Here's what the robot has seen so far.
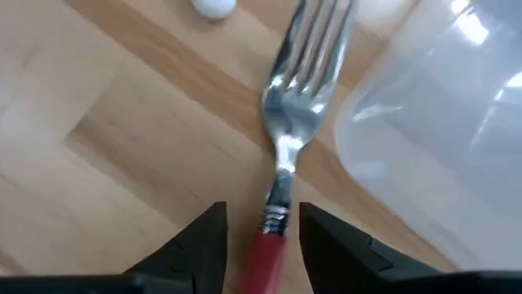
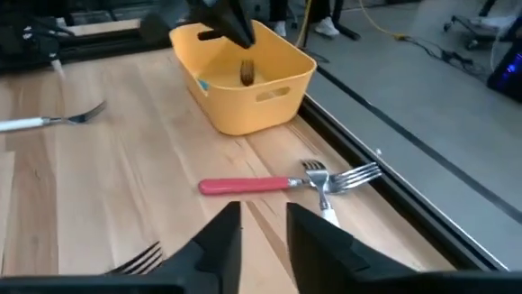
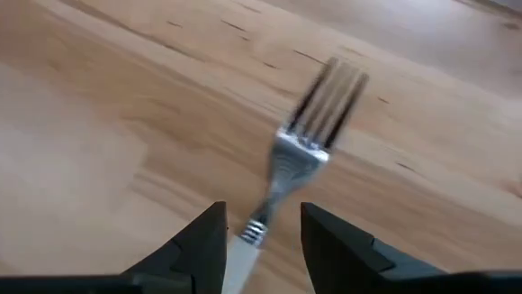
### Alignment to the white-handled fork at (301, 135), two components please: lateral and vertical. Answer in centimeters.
right: 1.8 centimeters; up: 1.9 centimeters

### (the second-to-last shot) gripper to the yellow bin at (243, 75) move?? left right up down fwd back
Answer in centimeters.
left: 0.5 centimeters; up: 1.8 centimeters; forward: 41.0 centimeters

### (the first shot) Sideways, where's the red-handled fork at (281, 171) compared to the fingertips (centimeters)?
right: 0.6 centimeters

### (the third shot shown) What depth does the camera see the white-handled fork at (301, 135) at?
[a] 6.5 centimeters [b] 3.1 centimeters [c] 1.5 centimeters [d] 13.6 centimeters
d

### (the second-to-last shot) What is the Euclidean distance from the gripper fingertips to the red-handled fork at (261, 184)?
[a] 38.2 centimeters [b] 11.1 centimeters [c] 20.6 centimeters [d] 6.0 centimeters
c

